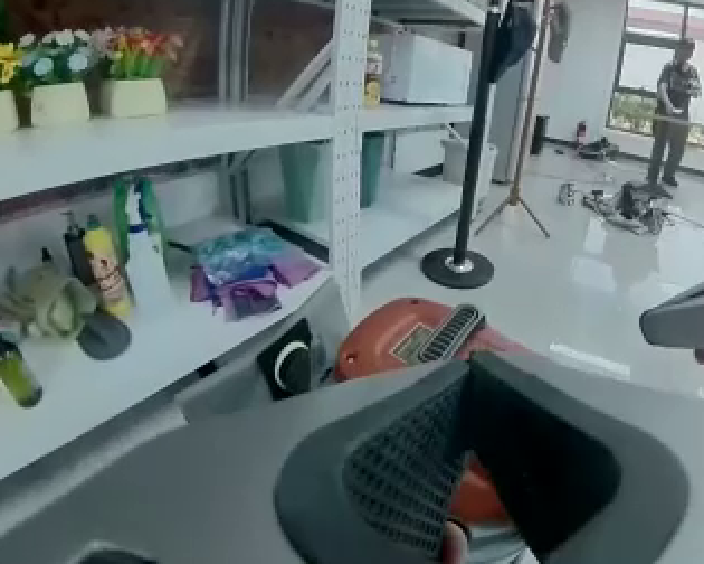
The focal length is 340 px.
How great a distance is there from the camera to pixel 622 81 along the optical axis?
309.7 centimetres

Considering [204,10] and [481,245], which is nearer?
[204,10]

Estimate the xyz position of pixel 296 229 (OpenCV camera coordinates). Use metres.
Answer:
(-0.196, -0.176, 1.198)

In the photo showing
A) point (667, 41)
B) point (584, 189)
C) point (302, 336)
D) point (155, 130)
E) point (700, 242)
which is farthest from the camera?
point (667, 41)

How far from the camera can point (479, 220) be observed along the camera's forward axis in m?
1.677

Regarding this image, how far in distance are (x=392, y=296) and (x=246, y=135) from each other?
727mm

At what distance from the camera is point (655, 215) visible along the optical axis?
1.429 m

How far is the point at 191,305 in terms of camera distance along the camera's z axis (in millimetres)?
847

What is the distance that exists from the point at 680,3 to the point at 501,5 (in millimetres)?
4817

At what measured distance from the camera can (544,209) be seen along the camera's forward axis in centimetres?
184.2

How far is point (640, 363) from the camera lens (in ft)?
2.568

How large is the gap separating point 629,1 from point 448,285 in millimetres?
5137

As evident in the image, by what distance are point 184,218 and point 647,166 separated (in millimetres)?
4933

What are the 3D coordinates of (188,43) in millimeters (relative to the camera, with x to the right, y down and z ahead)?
(-603, -741, 969)

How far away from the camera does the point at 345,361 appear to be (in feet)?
1.215

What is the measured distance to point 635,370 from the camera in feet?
2.515

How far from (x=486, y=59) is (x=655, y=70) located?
4.602 m

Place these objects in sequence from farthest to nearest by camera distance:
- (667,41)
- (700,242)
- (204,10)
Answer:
1. (667,41)
2. (700,242)
3. (204,10)

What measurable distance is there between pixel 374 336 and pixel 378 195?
1.176 metres

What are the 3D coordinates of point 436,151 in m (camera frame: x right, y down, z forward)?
(0.589, -0.947, 2.274)

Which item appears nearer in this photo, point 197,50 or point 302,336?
point 302,336

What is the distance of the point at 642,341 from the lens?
848 mm

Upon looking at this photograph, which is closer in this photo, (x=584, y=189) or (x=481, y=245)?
(x=481, y=245)
